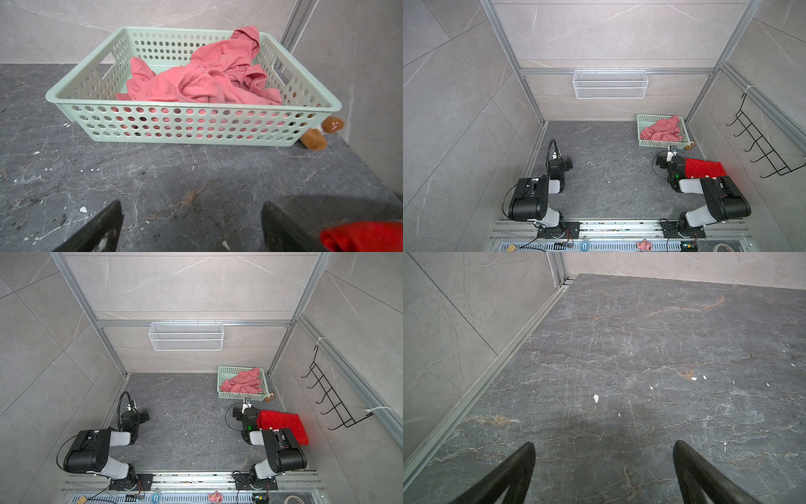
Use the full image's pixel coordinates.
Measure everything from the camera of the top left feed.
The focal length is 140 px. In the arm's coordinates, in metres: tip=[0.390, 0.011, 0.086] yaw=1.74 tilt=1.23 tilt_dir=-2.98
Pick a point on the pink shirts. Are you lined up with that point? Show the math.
Pink shirts: at (202, 83)
Spot straight below the gripper: (189, 230)
Offset right in the image ≈ 0.010 m
Offset up in the image ≈ 0.098 m
Image right, in the arm's axes = (cos(yaw), sin(yaw)) = (cos(1.74), sin(1.74)) = (-0.168, 0.986)
Image up, in the arm's axes = (-sin(yaw), cos(yaw)) = (-0.986, -0.168)
Move = offset right × image right + offset up × image up = 0.010 × (-0.168, 0.986) + 0.098 × (-0.986, -0.168) = (-0.098, -0.007) m
New position = tip + move = (0.390, 0.011) + (-0.098, -0.007) = (0.292, 0.004) m
Distance to move = √((-0.098)² + (-0.007)²) = 0.098 m
Lined up (within 0.02 m)? 0.098 ≥ 0.02, so no
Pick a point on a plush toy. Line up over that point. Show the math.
Plush toy: at (316, 139)
Spot straight below the gripper: (189, 230)
Offset right in the image ≈ 0.180 m
Offset up in the image ≈ 0.097 m
Image right, in the arm's axes = (cos(yaw), sin(yaw)) = (cos(1.74), sin(1.74)) = (-0.168, 0.986)
Image up, in the arm's axes = (-sin(yaw), cos(yaw)) = (-0.986, -0.168)
Move = offset right × image right + offset up × image up = 0.180 × (-0.168, 0.986) + 0.097 × (-0.986, -0.168) = (-0.126, 0.161) m
New position = tip + move = (0.390, 0.011) + (-0.126, 0.161) = (0.264, 0.172) m
Distance to move = √((-0.126)² + 0.161²) = 0.204 m
Lined up before moving (within 0.02 m)? 0.204 ≥ 0.02, so no
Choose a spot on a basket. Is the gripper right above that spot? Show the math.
Basket: at (185, 124)
Spot straight below the gripper: (189, 230)
Offset right in the image ≈ -0.008 m
Offset up in the image ≈ 0.099 m
Image right, in the arm's axes = (cos(yaw), sin(yaw)) = (cos(1.74), sin(1.74)) = (-0.168, 0.986)
Image up, in the arm's axes = (-sin(yaw), cos(yaw)) = (-0.986, -0.168)
Move = offset right × image right + offset up × image up = -0.008 × (-0.168, 0.986) + 0.099 × (-0.986, -0.168) = (-0.096, -0.025) m
New position = tip + move = (0.390, 0.011) + (-0.096, -0.025) = (0.294, -0.014) m
Distance to move = √((-0.096)² + (-0.025)²) = 0.099 m
Lined up (within 0.02 m)? 0.099 ≥ 0.02, so no
